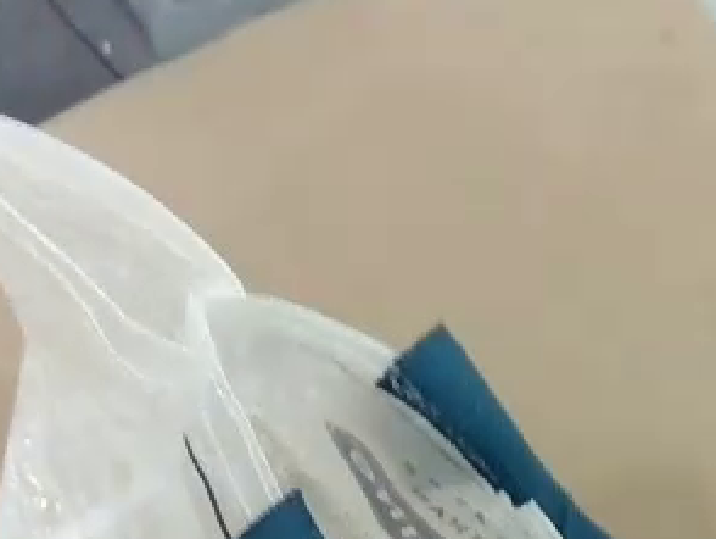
> How much farther than pixel [656, 413] is pixel [25, 69] from the camera?
Seen from the camera, pixel [25, 69] lies further off than pixel [656, 413] by about 87.4 centimetres.
> Figure out whether pixel [534, 47] or pixel [186, 132] is nearer the camera.
Between pixel [186, 132] and pixel [534, 47], the one closer to the camera is pixel [186, 132].
> Give the 3D distance separating pixel [25, 69] and pixel [222, 230].
The distance from pixel [25, 69] to pixel [222, 230] is 108.8 centimetres.
> What is the direct line distance between pixel [186, 132] and pixel [534, 47]?
A string stretched from pixel [186, 132] to pixel [534, 47] would measure 24.0 centimetres.
> Camera-to-pixel [556, 384] range?
The camera sees pixel [556, 384] at a depth of 49.2 centimetres.
> Give the depth of pixel [376, 91] relative to the camera.
In camera coordinates, pixel [376, 91] has a depth of 51.6 centimetres.
> Pixel [222, 230] is how far from the camera?
The depth at pixel [222, 230] is 45.7 centimetres.
> Estimate the real-world distance between pixel [376, 91] and pixel [656, 413].
Between pixel [376, 91] and pixel [656, 413], the distance is 25.4 centimetres.
